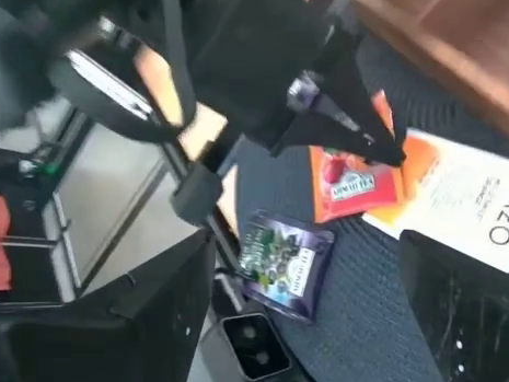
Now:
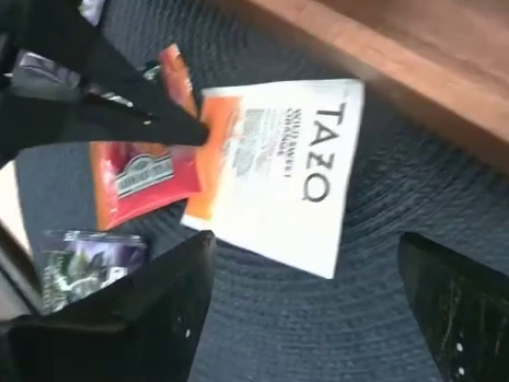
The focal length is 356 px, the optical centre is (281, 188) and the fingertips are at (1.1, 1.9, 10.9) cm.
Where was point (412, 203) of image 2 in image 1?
out of view
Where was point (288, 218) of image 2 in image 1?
[470, 246]
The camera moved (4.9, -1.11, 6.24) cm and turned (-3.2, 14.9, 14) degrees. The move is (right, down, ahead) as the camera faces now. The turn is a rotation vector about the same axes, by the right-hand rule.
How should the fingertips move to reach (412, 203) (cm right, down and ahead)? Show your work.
Match in image 1: out of view, so can't triangulate
Depth ≈ 13.1 cm
Right of the camera = (x - centre x) × depth / focal length = (412 - 281) × 13.1 / 356 = 4.8 cm
Down from the camera = (y - centre y) × depth / focal length = (203 - 188) × 13.1 / 356 = 0.6 cm
From the fingertips = (right, down, depth) - fingertips = (4.8, 0.6, 13.1) - (1.1, 1.9, 10.9) = (3.7, -1.3, 2.2) cm
Between the fingers? no
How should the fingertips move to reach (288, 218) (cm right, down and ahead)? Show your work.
Match in image 1: (470, 246)
Lens distortion: small
With the camera's turn undone = (470, 246) rotated by (3.2, -14.9, -14) degrees = (369, 189)
Shift in x = 369 - 288 = 81 px
Pixels from centre = 369 - 281 = 88 px
Depth = (focal length × move right - pixels from centre × move ahead) / shift = (356 × 4.9 - 88 × 6.24) / 81 = (1744.4 - 549.12) / 81 = 1195.28 / 81 = 14.8 cm
Right of the camera = (x - centre x) × depth / focal length = (288 - 281) × 14.8 / 356 = 0.3 cm
Down from the camera = (y - centre y) × depth / focal length = (218 - 188) × 14.8 / 356 = 1.2 cm
From the fingertips = (right, down, depth) - fingertips = (0.3, 1.2, 14.8) - (1.1, 1.9, 10.9) = (-0.8, -0.7, 3.9) cm
Between the fingers? no
